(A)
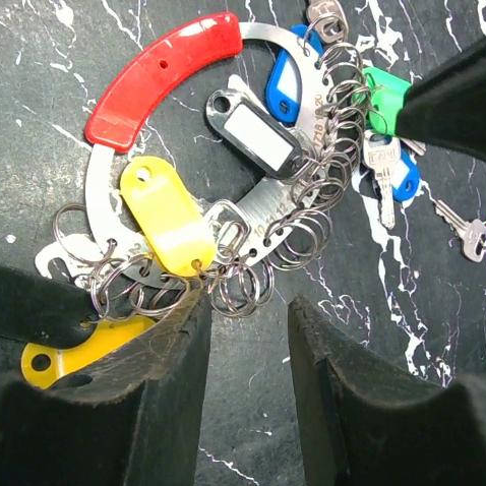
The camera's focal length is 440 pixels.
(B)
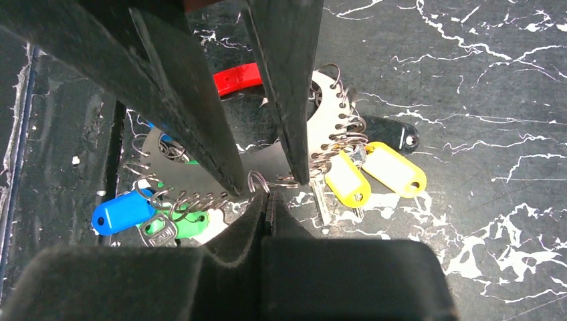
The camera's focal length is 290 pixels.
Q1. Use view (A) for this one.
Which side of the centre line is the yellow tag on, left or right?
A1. Left.

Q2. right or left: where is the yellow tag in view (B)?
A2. Right.

